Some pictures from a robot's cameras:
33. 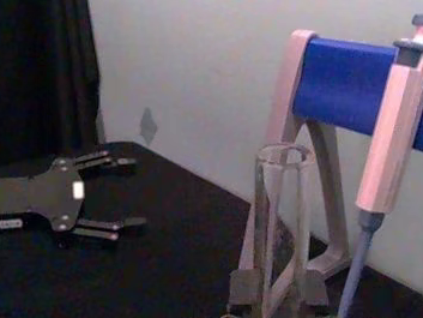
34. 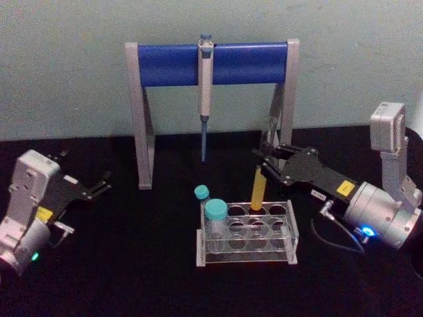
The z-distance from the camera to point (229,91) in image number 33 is 685mm.
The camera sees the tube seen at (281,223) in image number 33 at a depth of 130mm.
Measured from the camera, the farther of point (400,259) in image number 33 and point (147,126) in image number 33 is point (147,126) in image number 33.
